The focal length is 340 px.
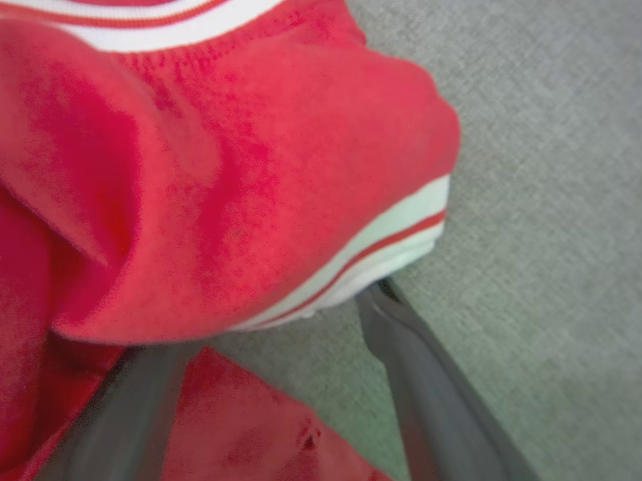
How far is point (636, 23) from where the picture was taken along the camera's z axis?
4.29 inches

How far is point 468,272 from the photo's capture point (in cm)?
10.1

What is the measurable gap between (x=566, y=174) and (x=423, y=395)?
0.265 feet

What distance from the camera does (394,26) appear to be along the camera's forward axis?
0.318 ft

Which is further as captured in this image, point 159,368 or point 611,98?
point 611,98

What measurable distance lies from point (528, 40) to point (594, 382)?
104 mm

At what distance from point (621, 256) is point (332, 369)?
9.3 cm

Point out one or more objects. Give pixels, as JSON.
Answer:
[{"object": "striped cuff", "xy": [375, 248]}]

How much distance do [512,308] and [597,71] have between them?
0.076 metres

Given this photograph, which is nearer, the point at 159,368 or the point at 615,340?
the point at 159,368

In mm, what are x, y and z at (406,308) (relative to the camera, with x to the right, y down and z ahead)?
(20, 17, 84)

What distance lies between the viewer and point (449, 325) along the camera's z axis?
3.96 inches

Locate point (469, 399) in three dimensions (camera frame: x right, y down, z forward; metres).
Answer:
(0.028, 0.030, 0.065)

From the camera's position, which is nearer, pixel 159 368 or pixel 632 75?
pixel 159 368

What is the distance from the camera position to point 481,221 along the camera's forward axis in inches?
3.97

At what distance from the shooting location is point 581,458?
10.7 centimetres

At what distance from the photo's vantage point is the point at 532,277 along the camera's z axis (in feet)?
0.339

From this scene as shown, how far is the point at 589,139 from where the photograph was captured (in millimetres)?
105
